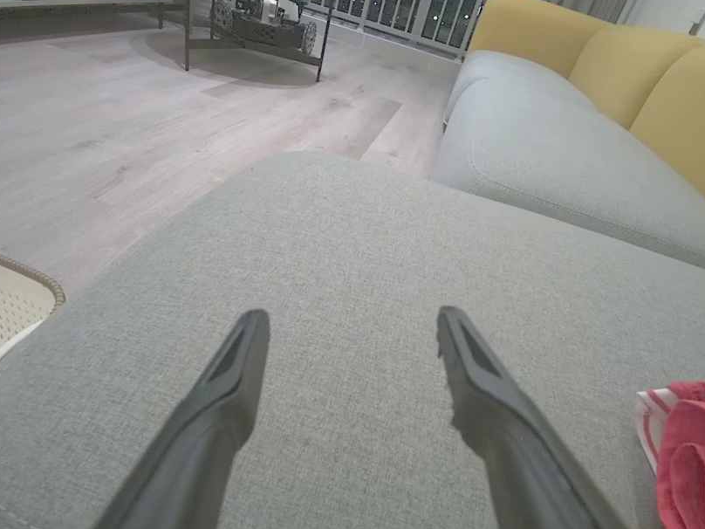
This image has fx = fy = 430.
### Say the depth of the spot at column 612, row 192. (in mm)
719 mm

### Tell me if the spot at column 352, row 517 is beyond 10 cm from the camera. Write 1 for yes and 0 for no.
1

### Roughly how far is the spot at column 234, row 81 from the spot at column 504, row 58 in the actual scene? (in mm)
1308 mm

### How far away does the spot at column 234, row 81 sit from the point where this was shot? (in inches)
74.9 in

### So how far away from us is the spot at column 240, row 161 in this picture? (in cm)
129.9 cm

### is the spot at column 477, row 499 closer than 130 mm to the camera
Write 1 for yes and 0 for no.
0

